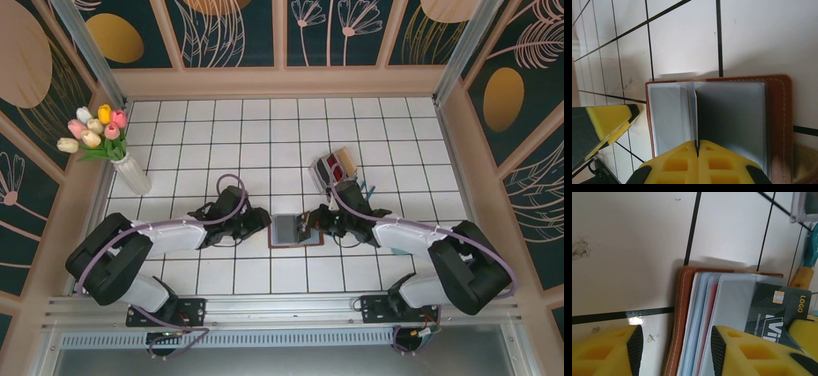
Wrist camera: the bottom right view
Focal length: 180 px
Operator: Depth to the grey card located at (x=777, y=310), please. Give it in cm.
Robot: 15.8 centimeters.
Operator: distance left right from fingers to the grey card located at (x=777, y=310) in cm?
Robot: Right: 9.0 centimeters.
